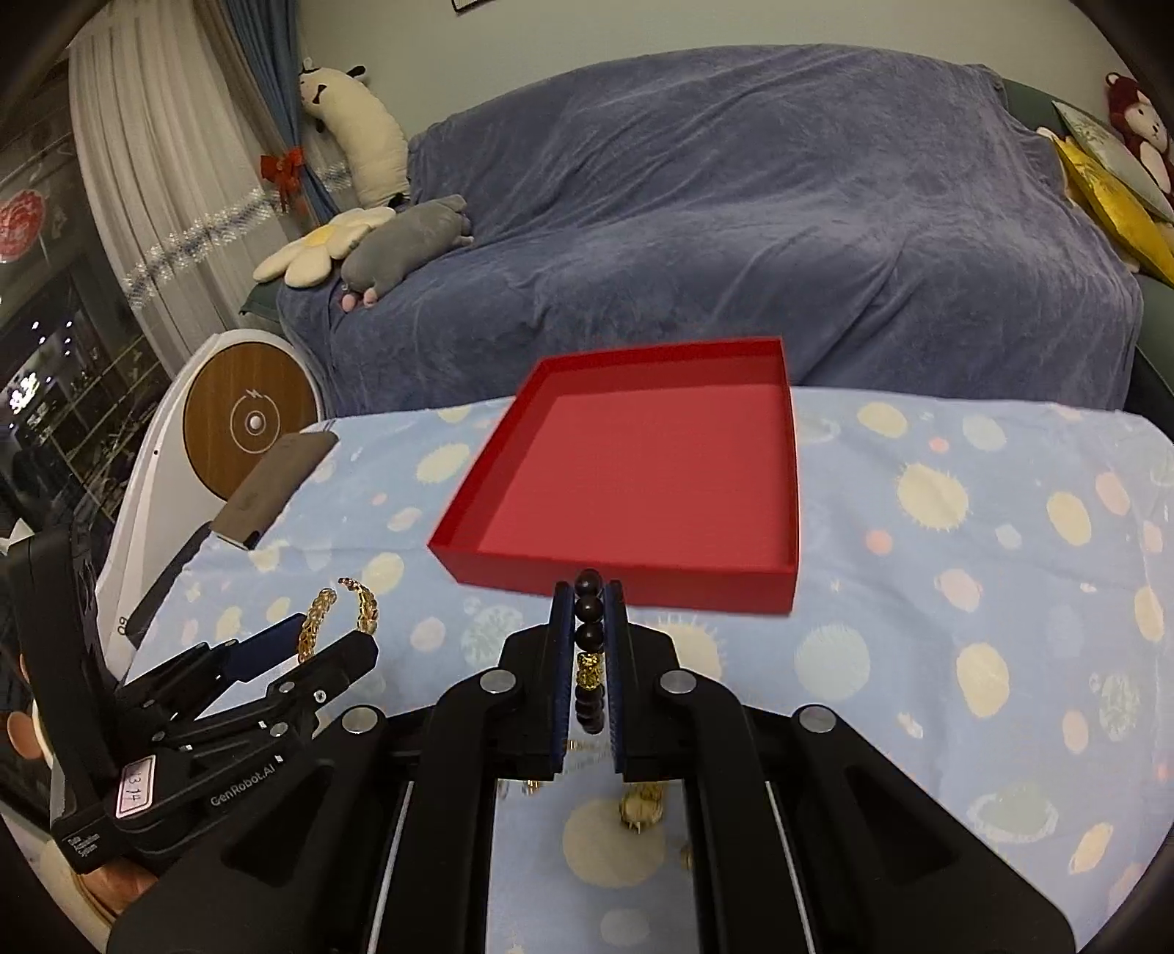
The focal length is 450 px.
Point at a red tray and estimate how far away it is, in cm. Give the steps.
Pixel: (642, 465)
Endpoints: (467, 475), (796, 475)
Apparent size = 796 - 467 = 329 px
True size ≈ 25.4 cm
Depth = focal length · true size / apparent size = 450 · 25.4 / 329 = 34.7 cm
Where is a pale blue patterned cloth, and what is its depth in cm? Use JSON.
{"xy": [923, 544], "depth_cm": 24.0}
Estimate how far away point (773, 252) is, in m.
0.671
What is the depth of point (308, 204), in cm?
125.1
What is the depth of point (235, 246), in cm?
109.5
